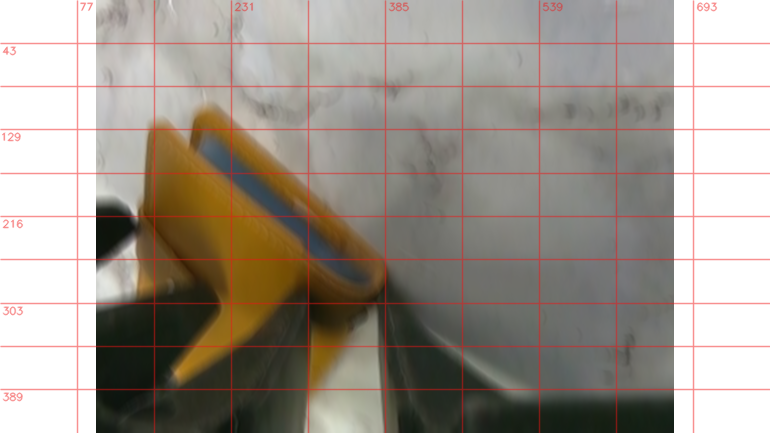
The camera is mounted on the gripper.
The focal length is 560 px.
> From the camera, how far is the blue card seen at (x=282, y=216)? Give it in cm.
roughly 14.9cm
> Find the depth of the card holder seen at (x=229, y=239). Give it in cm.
roughly 15.3cm
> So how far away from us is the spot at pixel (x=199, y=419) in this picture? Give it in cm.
roughly 6.7cm
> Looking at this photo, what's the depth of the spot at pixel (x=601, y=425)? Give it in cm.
roughly 3.3cm
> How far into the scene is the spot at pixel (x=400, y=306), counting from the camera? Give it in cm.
roughly 12.5cm
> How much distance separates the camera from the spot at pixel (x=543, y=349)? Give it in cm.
roughly 12.8cm
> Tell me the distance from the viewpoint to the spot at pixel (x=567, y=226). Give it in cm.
roughly 11.0cm
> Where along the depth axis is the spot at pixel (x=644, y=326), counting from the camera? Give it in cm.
roughly 11.0cm
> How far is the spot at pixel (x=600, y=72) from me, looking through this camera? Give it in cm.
roughly 9.5cm
